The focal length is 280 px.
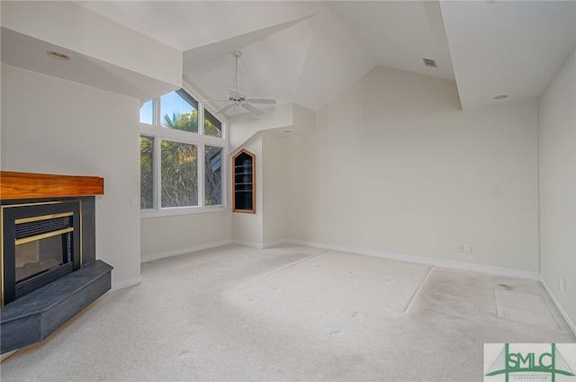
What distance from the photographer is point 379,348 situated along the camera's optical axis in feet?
7.59

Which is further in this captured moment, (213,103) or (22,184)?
(213,103)

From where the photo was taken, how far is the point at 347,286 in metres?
3.76

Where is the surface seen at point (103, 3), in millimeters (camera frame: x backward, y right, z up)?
(-2588, -1690, 1718)

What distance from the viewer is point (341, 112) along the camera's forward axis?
19.1 ft

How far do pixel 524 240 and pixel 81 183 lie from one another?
5.72 m

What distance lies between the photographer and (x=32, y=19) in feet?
7.51

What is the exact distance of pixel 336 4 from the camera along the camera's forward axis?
3654 mm

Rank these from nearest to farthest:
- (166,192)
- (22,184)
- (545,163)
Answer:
1. (22,184)
2. (545,163)
3. (166,192)

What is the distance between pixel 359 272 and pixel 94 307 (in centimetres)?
344

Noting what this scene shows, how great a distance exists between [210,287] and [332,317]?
1.70 meters

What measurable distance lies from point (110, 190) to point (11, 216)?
4.30 ft

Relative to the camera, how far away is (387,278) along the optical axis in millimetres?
4086

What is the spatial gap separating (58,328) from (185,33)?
127 inches

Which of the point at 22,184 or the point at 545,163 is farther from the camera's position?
the point at 545,163

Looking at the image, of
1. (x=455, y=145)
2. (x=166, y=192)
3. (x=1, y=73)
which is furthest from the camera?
(x=166, y=192)

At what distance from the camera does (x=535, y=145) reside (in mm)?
3961

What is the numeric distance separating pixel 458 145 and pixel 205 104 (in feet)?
16.0

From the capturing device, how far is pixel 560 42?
2387mm

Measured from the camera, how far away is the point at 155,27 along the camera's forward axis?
3006mm

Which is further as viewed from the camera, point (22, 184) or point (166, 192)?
point (166, 192)

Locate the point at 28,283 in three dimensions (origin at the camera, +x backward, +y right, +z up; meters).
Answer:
(-2.41, -2.21, -0.79)

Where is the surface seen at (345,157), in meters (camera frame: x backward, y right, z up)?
(-5.79, 1.17, 0.68)
